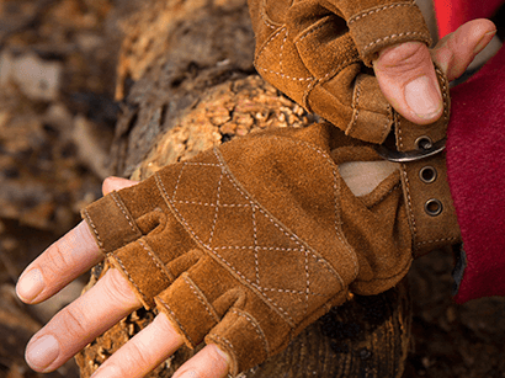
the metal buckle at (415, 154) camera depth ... 56.9 centimetres
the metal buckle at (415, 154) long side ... 3.5 centimetres
